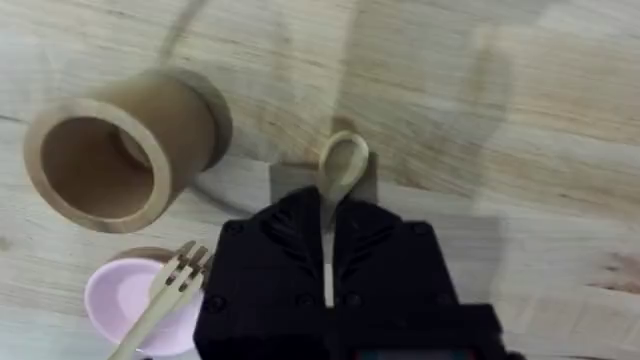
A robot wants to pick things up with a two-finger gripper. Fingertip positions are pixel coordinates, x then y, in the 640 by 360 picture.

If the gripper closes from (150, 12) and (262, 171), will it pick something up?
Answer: No

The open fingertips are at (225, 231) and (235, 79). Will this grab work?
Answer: No

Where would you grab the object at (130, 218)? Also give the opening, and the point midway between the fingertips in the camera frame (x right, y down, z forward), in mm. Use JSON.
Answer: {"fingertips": [[75, 68], [193, 210]], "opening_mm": 80, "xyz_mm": [-86, -14, 169]}

